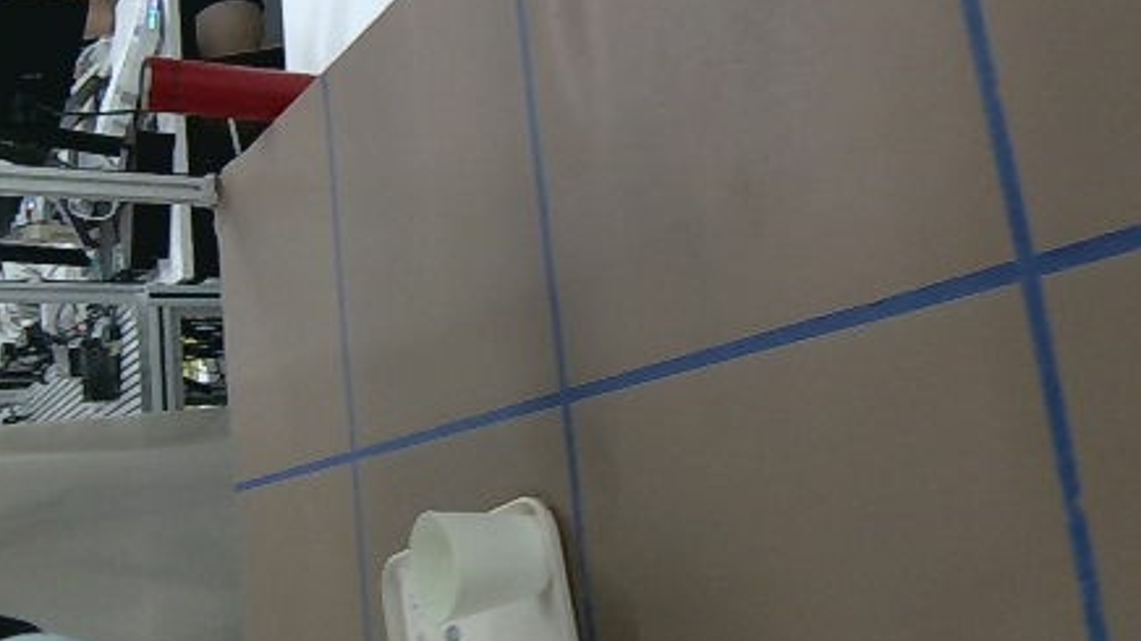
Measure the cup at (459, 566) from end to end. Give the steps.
Physical size: about 9.5 cm
Edge pixels: (412, 566), (548, 566)
Size in pixels = 548 - 412 = 136 px
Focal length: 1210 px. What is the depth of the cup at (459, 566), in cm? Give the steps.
Depth = focal length * physical size / size in pixels = 1210 * 9.5 / 136 = 84.5 cm
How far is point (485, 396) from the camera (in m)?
0.957
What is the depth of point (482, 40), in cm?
96.7
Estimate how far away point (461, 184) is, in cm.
99.5
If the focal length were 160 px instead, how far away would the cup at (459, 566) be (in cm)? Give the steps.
Depth = focal length * physical size / size in pixels = 160 * 9.5 / 136 = 11.2 cm
